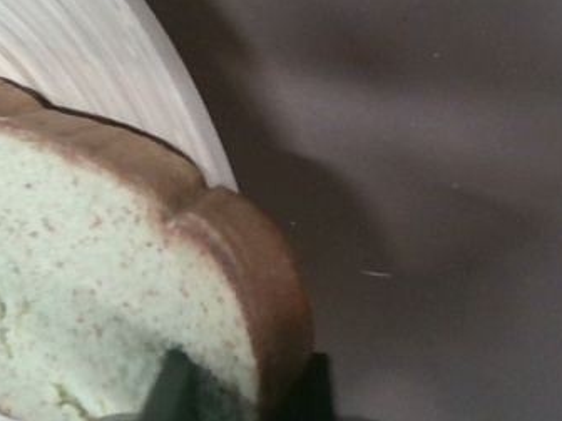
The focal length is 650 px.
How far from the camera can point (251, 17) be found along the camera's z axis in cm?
18.4

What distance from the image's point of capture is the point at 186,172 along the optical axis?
153 millimetres

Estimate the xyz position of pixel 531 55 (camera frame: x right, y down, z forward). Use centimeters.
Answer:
(6.4, -4.0, 16.2)

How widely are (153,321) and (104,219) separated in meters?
0.027

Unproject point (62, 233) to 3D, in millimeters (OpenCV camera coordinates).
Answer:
(-56, 6, 169)

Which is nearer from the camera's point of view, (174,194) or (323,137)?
(174,194)

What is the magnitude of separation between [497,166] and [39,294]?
13.3 cm

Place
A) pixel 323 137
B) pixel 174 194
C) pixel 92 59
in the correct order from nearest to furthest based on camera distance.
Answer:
pixel 174 194 < pixel 92 59 < pixel 323 137

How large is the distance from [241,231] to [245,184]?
2.47 inches

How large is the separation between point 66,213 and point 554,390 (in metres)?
0.149

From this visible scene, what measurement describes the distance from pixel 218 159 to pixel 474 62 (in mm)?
72

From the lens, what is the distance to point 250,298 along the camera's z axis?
0.452 ft

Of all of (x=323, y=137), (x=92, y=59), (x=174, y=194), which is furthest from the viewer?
(x=323, y=137)

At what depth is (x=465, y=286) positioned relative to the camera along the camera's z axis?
192mm

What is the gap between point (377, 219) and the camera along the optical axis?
0.636 feet

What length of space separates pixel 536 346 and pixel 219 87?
0.121 m

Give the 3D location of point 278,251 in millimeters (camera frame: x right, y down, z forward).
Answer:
(0, 9, 145)

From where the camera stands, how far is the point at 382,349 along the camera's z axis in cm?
21.0

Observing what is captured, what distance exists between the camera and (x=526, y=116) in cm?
16.8

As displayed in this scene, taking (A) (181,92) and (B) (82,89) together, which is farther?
(B) (82,89)

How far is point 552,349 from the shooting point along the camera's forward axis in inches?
7.49

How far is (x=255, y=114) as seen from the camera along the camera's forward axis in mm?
195

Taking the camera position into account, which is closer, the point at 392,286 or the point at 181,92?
the point at 181,92
